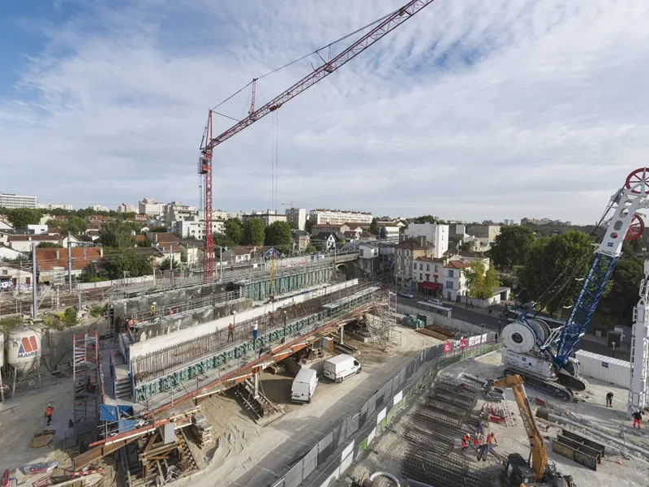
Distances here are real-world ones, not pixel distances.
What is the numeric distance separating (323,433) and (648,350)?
583 inches

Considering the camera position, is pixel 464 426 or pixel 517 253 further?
pixel 517 253

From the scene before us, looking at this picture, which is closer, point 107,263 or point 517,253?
point 107,263

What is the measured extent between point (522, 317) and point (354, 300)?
11.1m

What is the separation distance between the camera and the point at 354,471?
1141cm

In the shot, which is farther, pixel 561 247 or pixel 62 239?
pixel 62 239

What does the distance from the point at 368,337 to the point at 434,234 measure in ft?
81.6

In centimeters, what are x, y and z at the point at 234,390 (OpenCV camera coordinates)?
(-460, 756, 1755)

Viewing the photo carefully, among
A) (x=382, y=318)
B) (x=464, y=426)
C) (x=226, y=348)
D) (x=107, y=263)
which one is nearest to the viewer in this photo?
(x=464, y=426)

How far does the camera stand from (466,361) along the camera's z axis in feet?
67.2

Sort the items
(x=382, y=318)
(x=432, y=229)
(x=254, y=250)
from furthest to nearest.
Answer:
1. (x=254, y=250)
2. (x=432, y=229)
3. (x=382, y=318)

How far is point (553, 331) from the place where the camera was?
17.6 meters

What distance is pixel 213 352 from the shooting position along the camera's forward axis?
52.4ft

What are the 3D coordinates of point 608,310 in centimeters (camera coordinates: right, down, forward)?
(2501, 591, 2904)

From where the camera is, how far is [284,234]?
67996mm

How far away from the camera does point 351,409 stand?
52.6 ft

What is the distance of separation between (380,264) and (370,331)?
1068 inches

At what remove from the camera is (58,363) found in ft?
69.0

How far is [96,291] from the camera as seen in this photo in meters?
30.7

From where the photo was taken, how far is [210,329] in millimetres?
17144

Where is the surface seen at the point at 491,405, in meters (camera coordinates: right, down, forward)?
(7.72, 7.49, 15.41)

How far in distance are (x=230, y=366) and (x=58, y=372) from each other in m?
11.4

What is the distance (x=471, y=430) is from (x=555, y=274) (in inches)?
730
